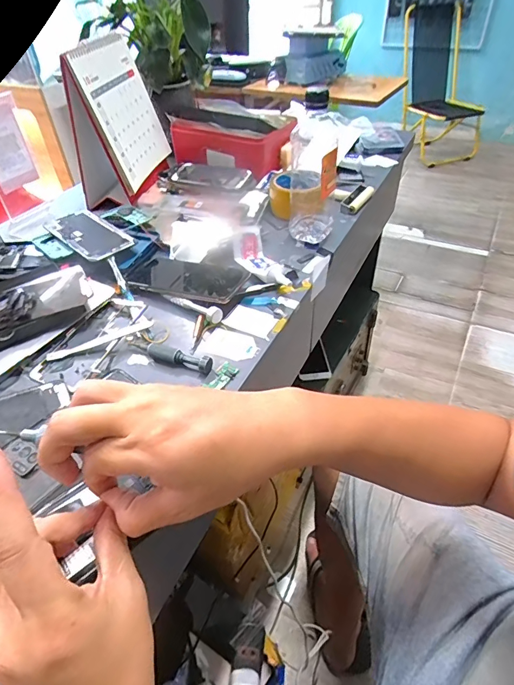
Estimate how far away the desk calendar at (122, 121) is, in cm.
70.8
